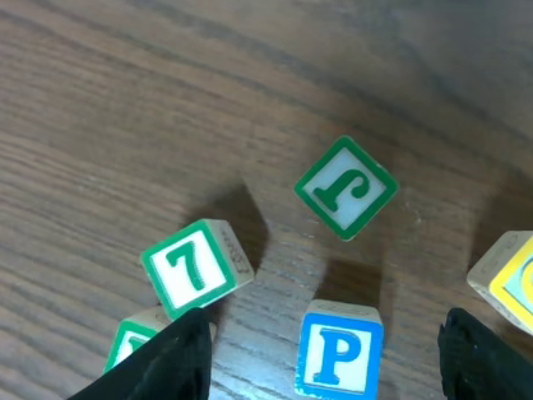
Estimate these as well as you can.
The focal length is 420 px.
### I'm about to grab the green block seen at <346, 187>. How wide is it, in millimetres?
29 millimetres

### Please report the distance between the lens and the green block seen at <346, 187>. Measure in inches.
6.2 inches

